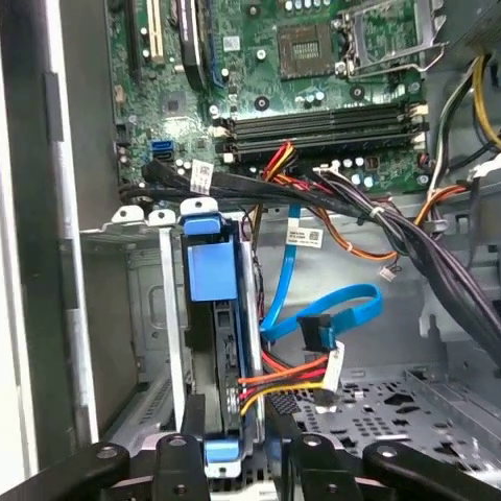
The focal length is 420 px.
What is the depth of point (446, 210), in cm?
29.3
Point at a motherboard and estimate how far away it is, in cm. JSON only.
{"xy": [220, 80], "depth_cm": 32.9}
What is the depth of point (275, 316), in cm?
27.7
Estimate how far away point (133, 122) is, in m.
0.34
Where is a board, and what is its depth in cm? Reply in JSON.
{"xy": [158, 106], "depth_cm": 33.6}
